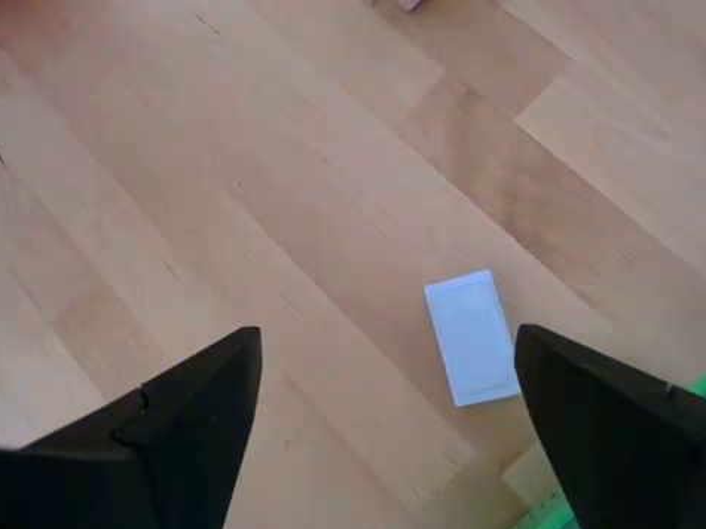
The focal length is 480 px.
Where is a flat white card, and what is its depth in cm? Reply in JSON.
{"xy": [473, 338], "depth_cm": 23.9}
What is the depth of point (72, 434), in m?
0.061
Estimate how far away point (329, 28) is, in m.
0.296
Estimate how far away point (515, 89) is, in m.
0.268
